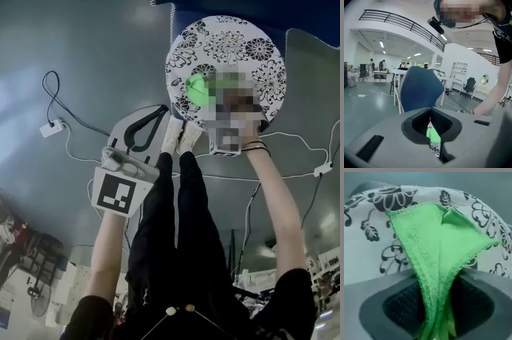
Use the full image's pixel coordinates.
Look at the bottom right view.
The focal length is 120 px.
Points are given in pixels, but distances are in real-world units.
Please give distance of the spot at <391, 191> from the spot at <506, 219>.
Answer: 101.8 cm
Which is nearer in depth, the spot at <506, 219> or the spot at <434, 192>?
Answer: The spot at <434, 192>
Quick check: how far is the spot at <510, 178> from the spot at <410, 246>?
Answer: 154.6 cm
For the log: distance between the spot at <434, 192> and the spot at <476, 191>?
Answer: 82.5 cm
